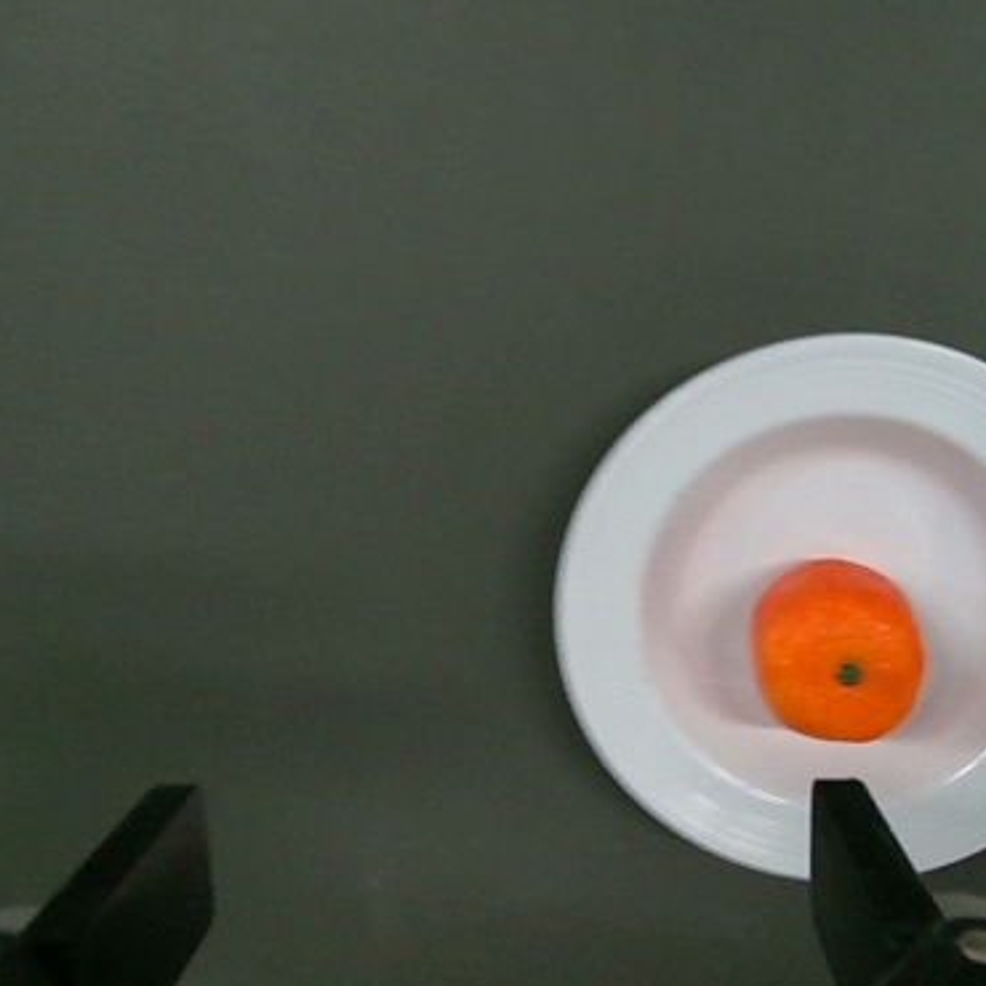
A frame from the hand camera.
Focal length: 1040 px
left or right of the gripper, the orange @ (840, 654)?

right

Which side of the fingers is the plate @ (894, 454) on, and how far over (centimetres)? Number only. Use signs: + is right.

+13.1

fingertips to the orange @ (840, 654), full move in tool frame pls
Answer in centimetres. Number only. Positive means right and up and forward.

(+10.0, -2.2, +19.0)

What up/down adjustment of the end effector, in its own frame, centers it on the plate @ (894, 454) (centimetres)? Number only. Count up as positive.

+4.3

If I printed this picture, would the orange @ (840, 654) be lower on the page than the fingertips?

no

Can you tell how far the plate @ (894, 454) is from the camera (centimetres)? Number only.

39.5

